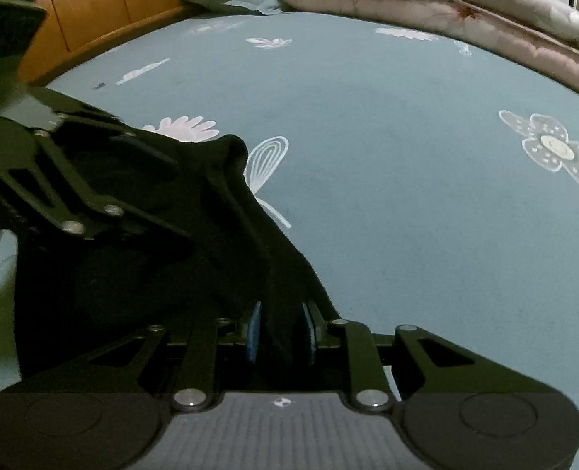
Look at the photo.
As far as I can tell, pixel 138,44 is 76.6 cm from the camera.
When pixel 287,40 and pixel 544,255 are compared by camera distance, the farther is pixel 287,40.
Pixel 350,124 lies at roughly 29.3 cm from the camera.
The depth at pixel 462,448 is 3.8 cm.
Looking through the camera, pixel 350,314 is about 16.7 cm away.
The depth at pixel 451,241 is 19.1 cm.
